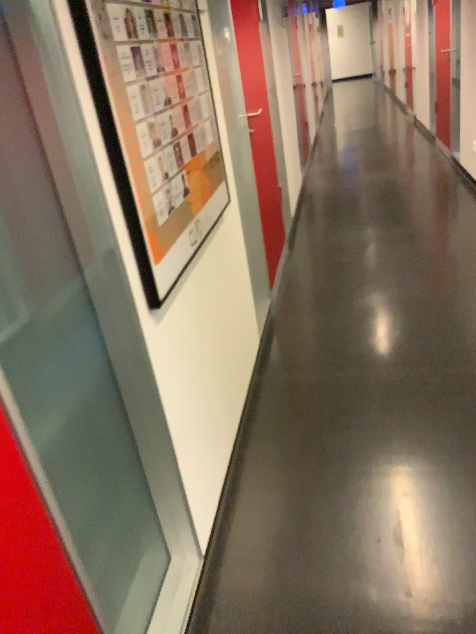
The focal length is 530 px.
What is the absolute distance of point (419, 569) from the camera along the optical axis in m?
1.46

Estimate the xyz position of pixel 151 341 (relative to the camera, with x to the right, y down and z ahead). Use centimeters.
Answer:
(-20, 7, 124)

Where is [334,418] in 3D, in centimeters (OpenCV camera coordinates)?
(39, 43, 211)

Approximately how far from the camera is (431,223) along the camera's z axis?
4039 millimetres

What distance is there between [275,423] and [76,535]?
51.0 inches

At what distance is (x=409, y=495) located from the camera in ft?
5.58

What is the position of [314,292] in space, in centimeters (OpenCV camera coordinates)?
(47, -11, 320)

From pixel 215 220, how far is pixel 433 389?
3.69 ft

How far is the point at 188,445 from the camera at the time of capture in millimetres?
1523

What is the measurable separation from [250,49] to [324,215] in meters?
1.90

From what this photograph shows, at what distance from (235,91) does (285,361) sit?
1.28m

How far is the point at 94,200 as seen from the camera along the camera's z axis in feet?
3.50

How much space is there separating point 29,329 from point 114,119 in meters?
0.46

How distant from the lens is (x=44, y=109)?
1.00m

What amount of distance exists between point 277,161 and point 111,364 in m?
3.13

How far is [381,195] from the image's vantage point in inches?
189

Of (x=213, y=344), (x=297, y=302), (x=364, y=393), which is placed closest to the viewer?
(x=213, y=344)

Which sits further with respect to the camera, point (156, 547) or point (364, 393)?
point (364, 393)

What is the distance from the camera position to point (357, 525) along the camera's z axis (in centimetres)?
162

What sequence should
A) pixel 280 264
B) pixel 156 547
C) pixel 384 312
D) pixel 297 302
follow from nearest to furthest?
pixel 156 547 < pixel 384 312 < pixel 297 302 < pixel 280 264

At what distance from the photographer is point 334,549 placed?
1.56m

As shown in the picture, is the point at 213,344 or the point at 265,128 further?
the point at 265,128

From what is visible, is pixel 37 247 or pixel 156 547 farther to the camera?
pixel 156 547
